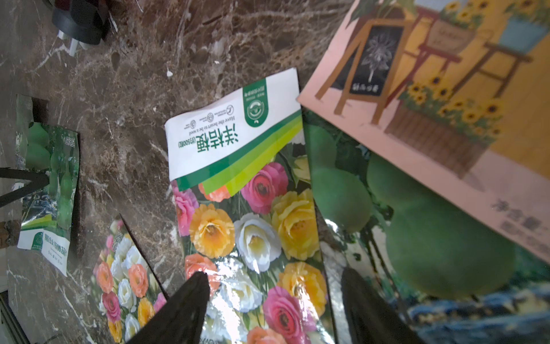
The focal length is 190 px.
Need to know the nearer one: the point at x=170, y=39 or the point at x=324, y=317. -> It's the point at x=324, y=317.
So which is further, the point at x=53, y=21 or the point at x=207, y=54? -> The point at x=53, y=21 sits farther back.
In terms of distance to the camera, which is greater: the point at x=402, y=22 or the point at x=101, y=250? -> Looks like the point at x=101, y=250.
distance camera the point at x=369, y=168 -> Close to 8.9 cm.
